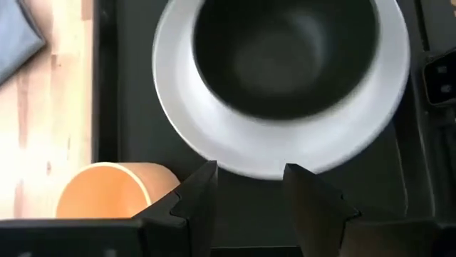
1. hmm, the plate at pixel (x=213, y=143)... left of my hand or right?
Easy: left.
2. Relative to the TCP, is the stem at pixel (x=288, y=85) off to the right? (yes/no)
I can't tell, because I don't see any stem.
